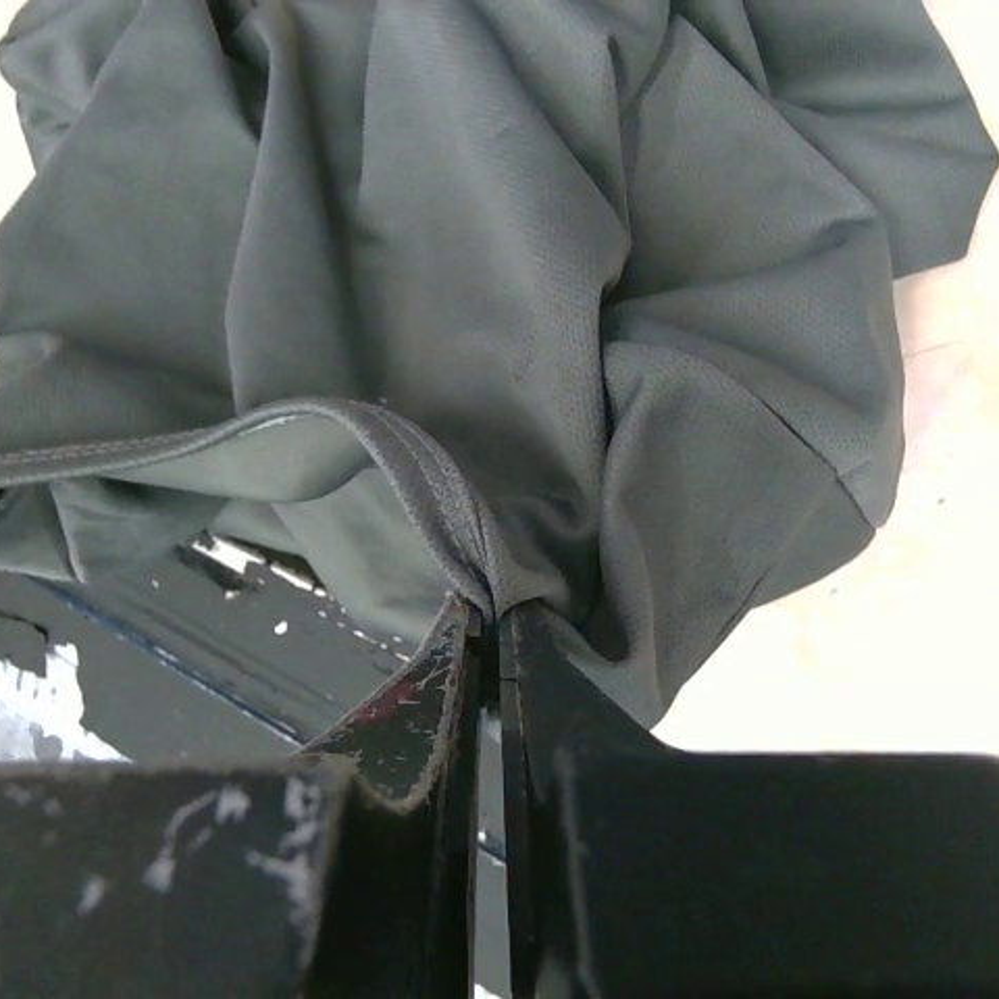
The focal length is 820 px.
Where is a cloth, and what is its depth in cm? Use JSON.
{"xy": [485, 300], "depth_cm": 19.8}
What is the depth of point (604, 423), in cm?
18.4
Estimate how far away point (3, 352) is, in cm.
22.3
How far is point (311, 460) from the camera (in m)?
0.187
